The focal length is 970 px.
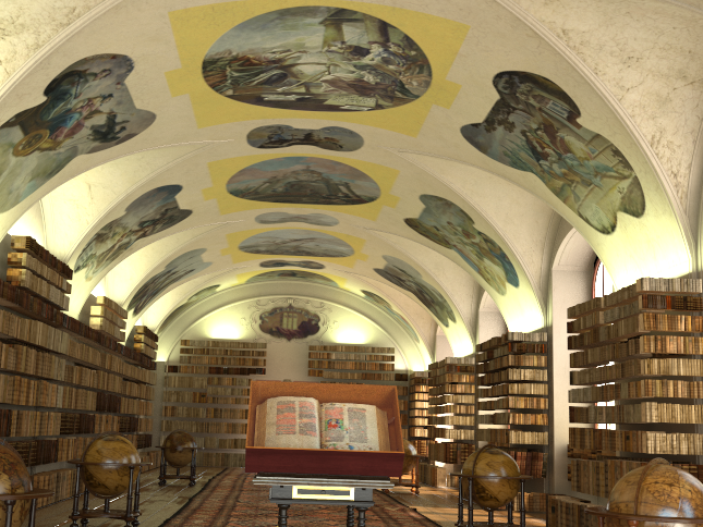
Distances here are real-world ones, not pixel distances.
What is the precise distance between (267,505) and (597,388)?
7407mm

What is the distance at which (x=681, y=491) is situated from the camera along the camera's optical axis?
26.7ft

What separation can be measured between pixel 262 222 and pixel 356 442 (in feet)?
68.0

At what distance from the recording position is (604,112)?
14.0 meters

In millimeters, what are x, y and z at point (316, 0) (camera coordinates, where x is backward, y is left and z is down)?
(-13486, 490, -3696)

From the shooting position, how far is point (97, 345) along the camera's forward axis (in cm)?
2523

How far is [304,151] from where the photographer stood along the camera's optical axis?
2098 cm

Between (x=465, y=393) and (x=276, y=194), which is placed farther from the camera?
(x=465, y=393)

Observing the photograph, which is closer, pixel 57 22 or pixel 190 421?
pixel 57 22

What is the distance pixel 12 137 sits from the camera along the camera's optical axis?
47.4ft

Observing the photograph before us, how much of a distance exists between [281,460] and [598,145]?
9094mm

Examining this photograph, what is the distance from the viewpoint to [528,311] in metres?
23.0

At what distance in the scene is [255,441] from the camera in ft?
25.0

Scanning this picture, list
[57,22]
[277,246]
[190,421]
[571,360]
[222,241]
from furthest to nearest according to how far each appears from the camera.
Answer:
1. [190,421]
2. [277,246]
3. [222,241]
4. [571,360]
5. [57,22]

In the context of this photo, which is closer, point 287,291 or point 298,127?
point 298,127

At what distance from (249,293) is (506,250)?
18694mm

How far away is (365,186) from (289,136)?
3.82 m

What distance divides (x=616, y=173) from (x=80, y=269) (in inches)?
507

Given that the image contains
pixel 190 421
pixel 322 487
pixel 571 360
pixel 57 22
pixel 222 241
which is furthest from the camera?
pixel 190 421

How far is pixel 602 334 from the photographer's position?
15.4 meters

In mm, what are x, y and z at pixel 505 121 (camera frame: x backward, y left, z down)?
(-16252, -2566, -2382)

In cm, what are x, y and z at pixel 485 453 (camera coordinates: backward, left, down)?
(-1489, -204, 289)

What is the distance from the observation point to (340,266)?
34529 millimetres
